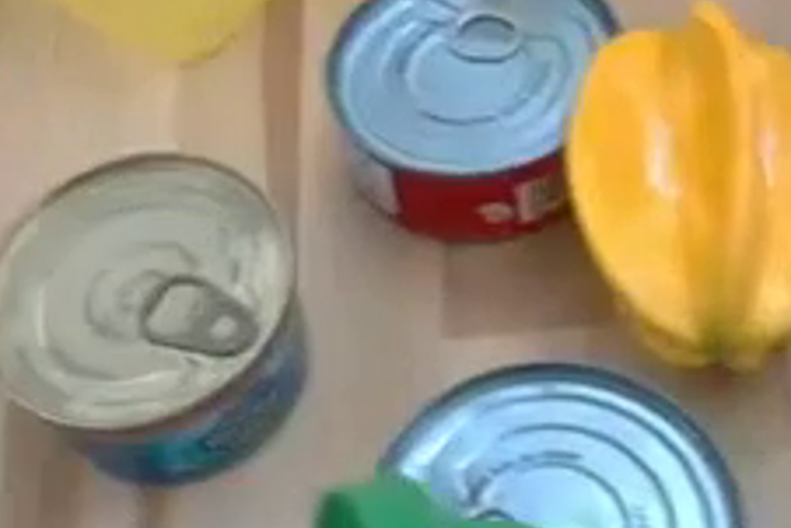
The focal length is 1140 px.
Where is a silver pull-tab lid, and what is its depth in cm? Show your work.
Position in the image: (197, 323)
Edges: (141, 301), (260, 331)
Apparent size = sqrt((260 - 141)^2 + (331 - 301)^2) = 123 px
Actual size: about 3.4 cm
Depth = focal length * actual size / apparent size = 1140 * 3.4 / 123 = 31.5 cm
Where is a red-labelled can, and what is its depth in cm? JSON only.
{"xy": [463, 50], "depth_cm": 33.6}
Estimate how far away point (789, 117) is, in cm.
28.3
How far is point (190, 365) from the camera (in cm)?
29.0
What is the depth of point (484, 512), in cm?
26.7
